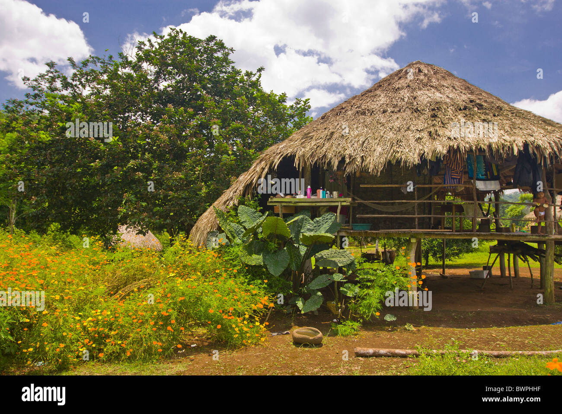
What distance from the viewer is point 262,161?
9602 millimetres

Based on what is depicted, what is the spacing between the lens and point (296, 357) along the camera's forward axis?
5.26m

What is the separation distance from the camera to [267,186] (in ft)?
31.2

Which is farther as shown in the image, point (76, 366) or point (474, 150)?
point (474, 150)

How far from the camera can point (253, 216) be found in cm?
789

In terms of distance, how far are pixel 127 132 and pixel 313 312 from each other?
985cm

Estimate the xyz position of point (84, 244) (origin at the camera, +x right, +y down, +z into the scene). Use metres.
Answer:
(-5.06, 0.96, 9.02)

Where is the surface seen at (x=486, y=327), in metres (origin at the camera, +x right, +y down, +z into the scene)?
(3.98, 2.33, 6.77)

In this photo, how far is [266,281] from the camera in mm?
6898

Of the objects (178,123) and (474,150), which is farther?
(178,123)

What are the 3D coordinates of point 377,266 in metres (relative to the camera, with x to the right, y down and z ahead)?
(2.00, 1.22, 7.25)

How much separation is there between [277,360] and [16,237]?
25.3 ft

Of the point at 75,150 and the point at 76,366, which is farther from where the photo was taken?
the point at 75,150

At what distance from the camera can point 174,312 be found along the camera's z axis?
523 cm

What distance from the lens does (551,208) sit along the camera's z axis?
8336 mm

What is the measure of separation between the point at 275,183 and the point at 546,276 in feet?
23.3

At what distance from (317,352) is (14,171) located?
41.3 ft

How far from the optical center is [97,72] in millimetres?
14445

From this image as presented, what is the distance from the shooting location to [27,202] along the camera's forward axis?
1257 centimetres

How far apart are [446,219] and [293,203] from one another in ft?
35.0

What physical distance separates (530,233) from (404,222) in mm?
2859

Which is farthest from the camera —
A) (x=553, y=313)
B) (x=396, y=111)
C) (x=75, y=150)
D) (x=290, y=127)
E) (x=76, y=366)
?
(x=290, y=127)

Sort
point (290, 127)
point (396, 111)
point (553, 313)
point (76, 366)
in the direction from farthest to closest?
point (290, 127)
point (396, 111)
point (553, 313)
point (76, 366)
